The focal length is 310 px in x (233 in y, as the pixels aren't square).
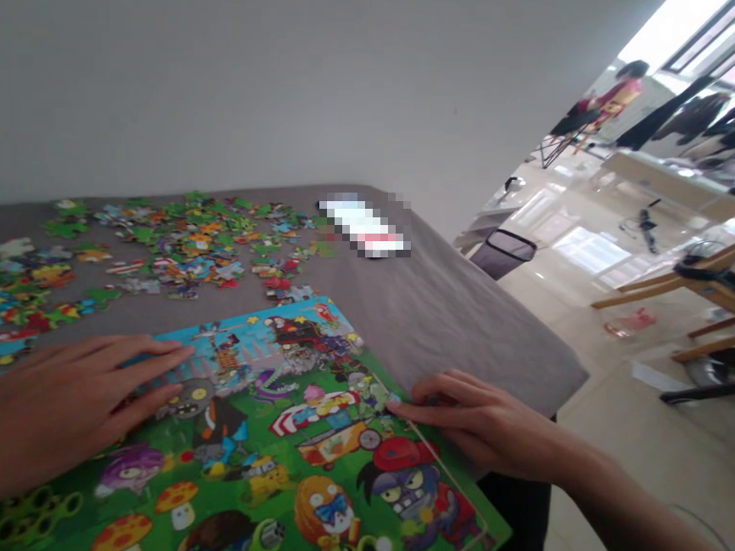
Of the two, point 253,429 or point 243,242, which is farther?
point 243,242

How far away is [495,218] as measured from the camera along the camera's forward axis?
143.6 cm

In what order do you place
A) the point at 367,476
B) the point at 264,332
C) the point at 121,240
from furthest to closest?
the point at 121,240, the point at 264,332, the point at 367,476

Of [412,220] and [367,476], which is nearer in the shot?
[367,476]

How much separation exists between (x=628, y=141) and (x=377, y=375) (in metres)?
5.001

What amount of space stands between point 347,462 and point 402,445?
48mm

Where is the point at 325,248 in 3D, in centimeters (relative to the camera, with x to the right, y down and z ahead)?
(-5.7, -4.7, 40.6)

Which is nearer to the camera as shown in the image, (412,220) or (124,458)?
(124,458)

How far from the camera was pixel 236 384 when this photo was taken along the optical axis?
0.239 m

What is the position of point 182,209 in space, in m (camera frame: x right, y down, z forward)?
(-0.233, -0.110, 0.378)

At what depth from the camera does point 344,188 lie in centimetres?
51.6

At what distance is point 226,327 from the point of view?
27.8 centimetres

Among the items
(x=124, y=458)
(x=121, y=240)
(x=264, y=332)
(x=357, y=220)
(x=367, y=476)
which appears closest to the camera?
(x=124, y=458)

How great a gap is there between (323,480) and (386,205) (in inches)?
18.54

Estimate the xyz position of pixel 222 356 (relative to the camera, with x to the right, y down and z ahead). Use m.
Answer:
(-0.128, 0.095, 0.255)

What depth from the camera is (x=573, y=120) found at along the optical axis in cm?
306.9

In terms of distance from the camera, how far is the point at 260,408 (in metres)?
0.229

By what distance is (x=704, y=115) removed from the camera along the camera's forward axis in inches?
125.27

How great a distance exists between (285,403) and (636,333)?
5.720 feet

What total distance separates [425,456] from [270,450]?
0.124m

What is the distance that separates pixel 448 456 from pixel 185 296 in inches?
11.91

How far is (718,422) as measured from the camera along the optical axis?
1.187 meters

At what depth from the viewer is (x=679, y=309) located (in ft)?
5.480
